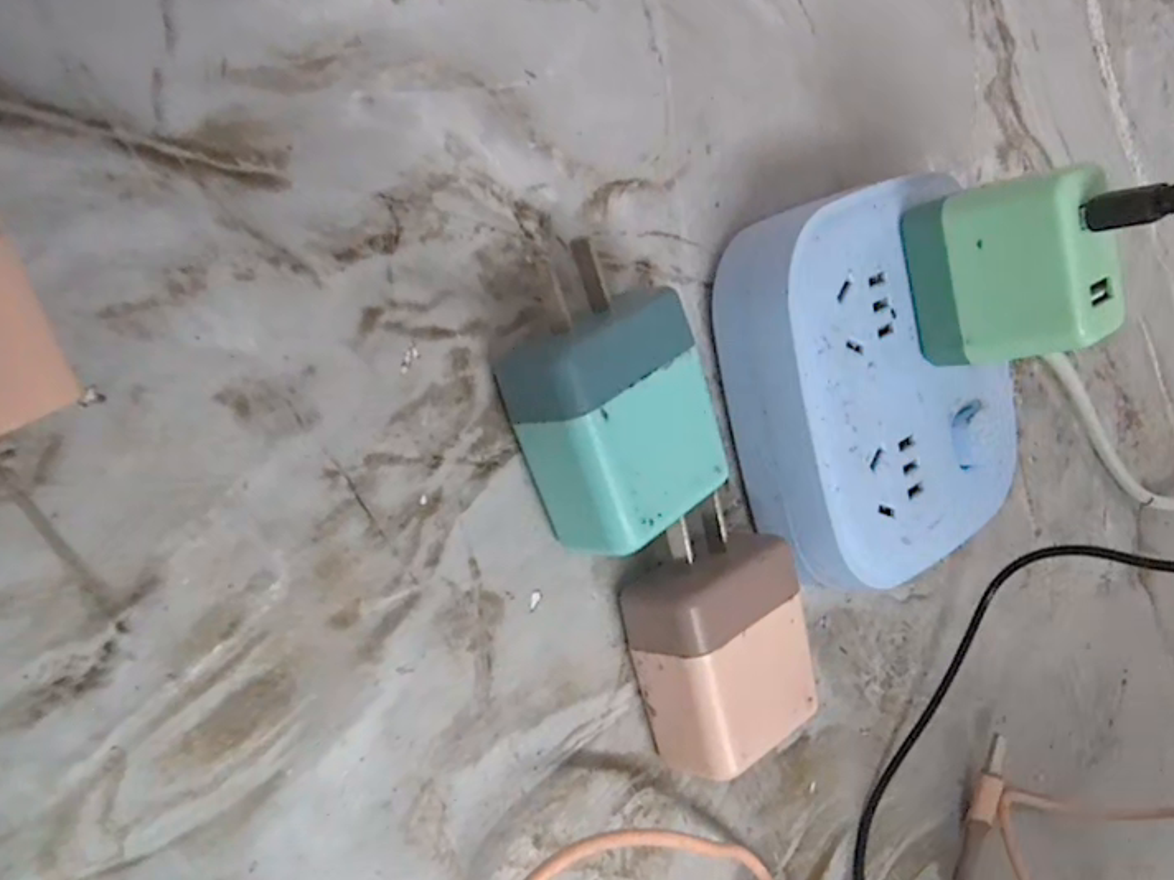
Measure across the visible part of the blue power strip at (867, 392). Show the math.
Actual size ≈ 9.7 cm
Opposite edges: (818, 202), (915, 575)
Size in the image = sqrt((915 - 818)^2 + (575 - 202)^2) = 385 px
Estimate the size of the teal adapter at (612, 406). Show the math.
Actual size ≈ 4.6 cm
Opposite edges: (581, 325), (662, 533)
Size in the image = sqrt((662 - 581)^2 + (533 - 325)^2) = 223 px
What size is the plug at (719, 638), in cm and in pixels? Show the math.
Actual size ≈ 4.9 cm
Opposite edges: (700, 559), (750, 767)
Size in the image = sqrt((750 - 700)^2 + (767 - 559)^2) = 214 px
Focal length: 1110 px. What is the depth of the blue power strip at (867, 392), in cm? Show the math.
Depth = focal length * actual size / size in the image = 1110 * 9.7 / 385 = 28.0 cm
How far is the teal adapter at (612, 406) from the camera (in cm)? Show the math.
Depth = focal length * actual size / size in the image = 1110 * 4.6 / 223 = 22.9 cm
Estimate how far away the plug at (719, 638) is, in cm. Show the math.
Depth = focal length * actual size / size in the image = 1110 * 4.9 / 214 = 25.4 cm
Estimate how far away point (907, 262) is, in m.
0.30
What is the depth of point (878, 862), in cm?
34.3
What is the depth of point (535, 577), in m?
0.25
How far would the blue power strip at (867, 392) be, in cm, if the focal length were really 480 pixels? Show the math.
Depth = focal length * actual size / size in the image = 480 * 9.7 / 385 = 12.1 cm
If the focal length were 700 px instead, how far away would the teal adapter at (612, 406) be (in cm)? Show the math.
Depth = focal length * actual size / size in the image = 700 * 4.6 / 223 = 14.4 cm
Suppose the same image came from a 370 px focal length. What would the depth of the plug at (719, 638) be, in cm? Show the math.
Depth = focal length * actual size / size in the image = 370 * 4.9 / 214 = 8.5 cm
